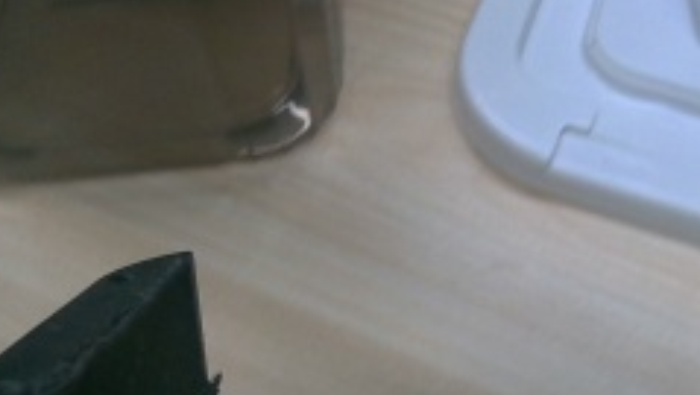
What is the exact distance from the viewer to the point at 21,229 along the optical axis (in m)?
0.190

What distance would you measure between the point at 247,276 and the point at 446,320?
5.4cm

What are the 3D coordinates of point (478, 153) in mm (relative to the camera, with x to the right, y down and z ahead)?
(38, -13, 185)

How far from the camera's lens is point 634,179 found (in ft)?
0.536

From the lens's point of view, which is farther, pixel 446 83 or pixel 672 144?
pixel 446 83

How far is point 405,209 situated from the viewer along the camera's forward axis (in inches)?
7.00

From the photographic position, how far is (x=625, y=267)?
160 millimetres

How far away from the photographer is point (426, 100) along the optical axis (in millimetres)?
198

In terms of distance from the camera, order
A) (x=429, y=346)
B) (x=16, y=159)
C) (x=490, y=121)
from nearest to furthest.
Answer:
(x=429, y=346)
(x=490, y=121)
(x=16, y=159)

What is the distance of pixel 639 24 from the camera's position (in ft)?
0.633

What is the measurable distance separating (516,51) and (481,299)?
0.256 feet

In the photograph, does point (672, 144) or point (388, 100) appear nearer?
point (672, 144)

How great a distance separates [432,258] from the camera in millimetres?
169

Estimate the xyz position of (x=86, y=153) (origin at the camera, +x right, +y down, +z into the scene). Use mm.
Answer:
(-75, -12, 196)

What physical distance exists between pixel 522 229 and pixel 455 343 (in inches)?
1.48

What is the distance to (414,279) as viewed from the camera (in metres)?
0.166

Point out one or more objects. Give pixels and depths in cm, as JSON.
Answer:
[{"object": "white lid", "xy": [695, 162], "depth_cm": 16.8}]

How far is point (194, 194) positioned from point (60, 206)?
1.50 inches
